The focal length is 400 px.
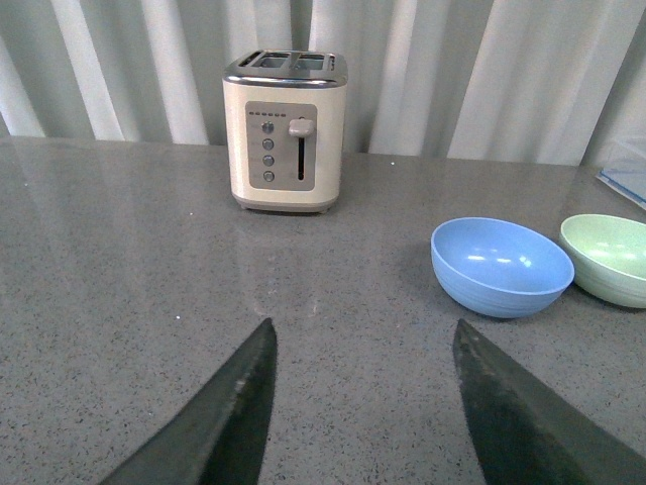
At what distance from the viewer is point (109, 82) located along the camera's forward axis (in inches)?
28.48

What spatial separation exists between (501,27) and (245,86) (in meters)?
0.46

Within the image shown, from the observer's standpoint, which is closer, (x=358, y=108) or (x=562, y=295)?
(x=562, y=295)

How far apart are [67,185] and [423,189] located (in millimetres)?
559

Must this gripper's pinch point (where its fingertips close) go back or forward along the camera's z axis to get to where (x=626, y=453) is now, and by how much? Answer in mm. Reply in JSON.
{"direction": "back", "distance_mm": 40}

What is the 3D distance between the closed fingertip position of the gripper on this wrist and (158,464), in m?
0.06

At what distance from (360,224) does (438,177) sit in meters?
0.24

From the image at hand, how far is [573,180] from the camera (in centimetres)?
72.1

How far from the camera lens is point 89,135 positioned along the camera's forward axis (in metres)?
0.81

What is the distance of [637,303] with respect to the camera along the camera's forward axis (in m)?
0.39

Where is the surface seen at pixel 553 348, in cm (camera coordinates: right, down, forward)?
(21.1, 9.0, 36.4)

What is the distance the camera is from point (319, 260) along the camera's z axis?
18.39 inches

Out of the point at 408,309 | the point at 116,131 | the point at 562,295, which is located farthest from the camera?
the point at 116,131

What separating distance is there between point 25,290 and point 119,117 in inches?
18.57

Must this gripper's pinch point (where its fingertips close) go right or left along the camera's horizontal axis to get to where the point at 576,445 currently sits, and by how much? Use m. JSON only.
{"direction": "right", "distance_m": 0.031}

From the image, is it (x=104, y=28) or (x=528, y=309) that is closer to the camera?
(x=528, y=309)

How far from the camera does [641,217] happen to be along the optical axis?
0.60m

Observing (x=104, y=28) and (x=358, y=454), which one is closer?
(x=358, y=454)

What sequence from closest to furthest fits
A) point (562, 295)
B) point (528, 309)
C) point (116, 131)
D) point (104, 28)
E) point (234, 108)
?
1. point (528, 309)
2. point (562, 295)
3. point (234, 108)
4. point (104, 28)
5. point (116, 131)

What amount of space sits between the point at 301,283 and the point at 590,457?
37.4cm

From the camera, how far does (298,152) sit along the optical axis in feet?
1.61

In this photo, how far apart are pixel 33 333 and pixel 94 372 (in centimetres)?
8.3

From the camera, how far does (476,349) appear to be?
8.8 centimetres

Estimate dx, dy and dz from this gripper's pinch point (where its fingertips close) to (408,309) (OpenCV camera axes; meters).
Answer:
(0.076, 0.039, 0.297)

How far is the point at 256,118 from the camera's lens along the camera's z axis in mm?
471

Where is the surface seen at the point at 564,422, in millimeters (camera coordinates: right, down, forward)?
(40, 29, 67)

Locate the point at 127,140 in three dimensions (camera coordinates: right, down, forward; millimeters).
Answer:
(-387, -214, 794)
